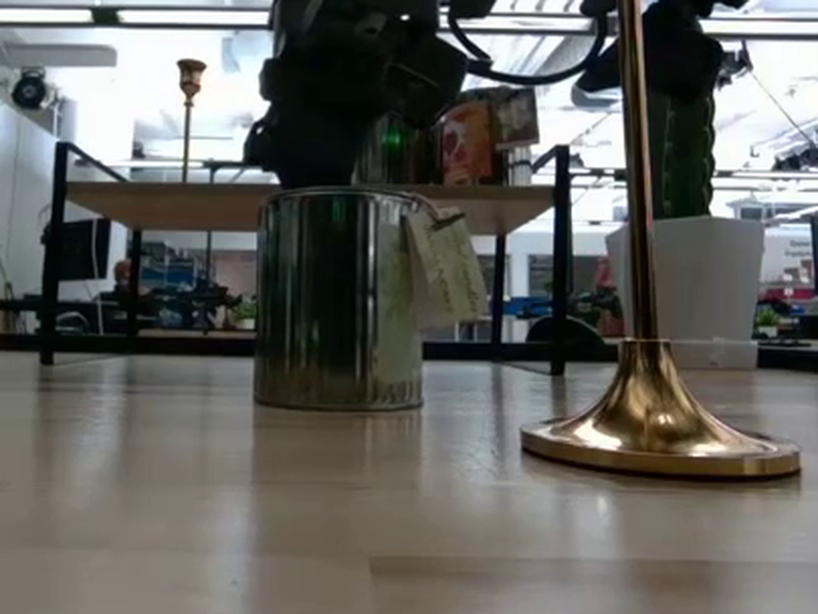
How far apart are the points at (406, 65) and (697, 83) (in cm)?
19.9
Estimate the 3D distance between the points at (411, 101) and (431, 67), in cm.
2.7
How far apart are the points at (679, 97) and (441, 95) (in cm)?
18.3
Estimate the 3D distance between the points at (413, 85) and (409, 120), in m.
0.033
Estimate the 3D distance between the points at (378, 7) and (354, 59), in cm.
4.4
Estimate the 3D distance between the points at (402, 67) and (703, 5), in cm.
18.8
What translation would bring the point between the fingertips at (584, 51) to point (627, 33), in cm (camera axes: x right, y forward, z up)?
4.1, 3.7, 2.3
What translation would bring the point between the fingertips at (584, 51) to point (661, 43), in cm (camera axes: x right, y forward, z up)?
5.7, 2.7, 1.3
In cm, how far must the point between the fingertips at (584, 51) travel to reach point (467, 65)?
6.4
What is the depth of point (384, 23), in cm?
28.7
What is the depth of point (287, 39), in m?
0.345
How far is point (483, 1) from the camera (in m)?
0.398
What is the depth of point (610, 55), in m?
0.397
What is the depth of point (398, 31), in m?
0.320
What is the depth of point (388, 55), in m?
0.355
